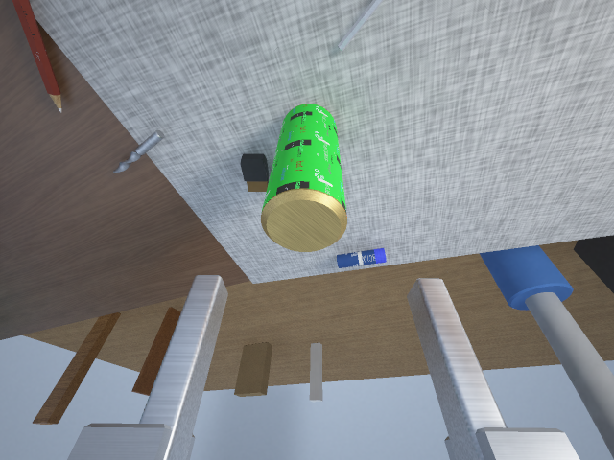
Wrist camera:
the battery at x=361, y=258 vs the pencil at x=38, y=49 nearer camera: pencil
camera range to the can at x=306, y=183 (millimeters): 137
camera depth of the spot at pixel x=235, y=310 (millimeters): 2412
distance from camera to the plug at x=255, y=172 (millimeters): 264
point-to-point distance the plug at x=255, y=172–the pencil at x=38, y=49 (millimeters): 188
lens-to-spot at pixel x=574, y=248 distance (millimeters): 1598
